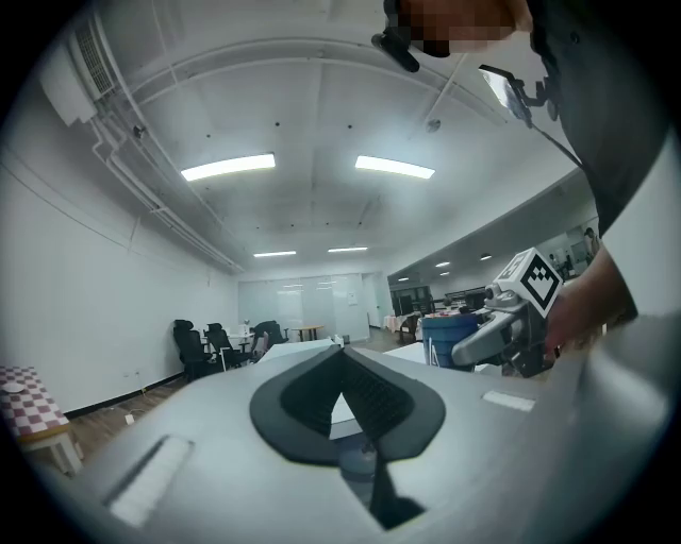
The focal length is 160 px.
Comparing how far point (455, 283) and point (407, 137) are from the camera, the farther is point (455, 283).
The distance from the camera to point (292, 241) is 5.65 meters.
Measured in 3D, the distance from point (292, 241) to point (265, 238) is 0.97 meters.
